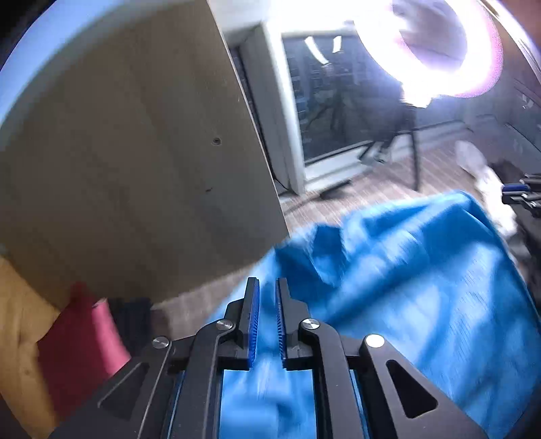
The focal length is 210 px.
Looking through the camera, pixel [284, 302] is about 0.097 metres away.
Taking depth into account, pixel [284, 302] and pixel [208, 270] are 0.253 metres apart.
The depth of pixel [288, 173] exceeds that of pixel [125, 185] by 0.189 metres.
